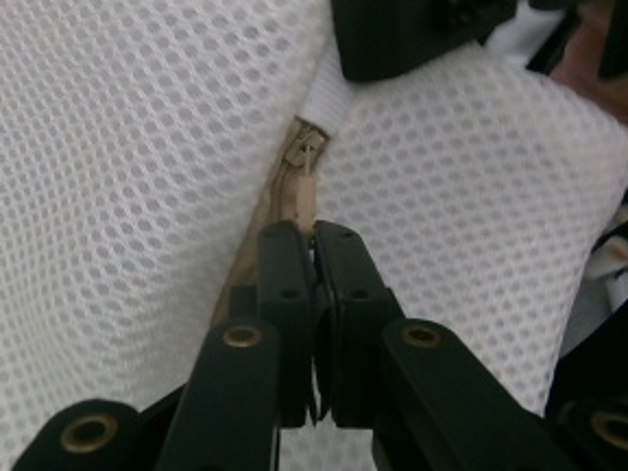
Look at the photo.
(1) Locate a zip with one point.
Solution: (299, 175)
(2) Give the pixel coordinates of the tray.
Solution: Not in frame
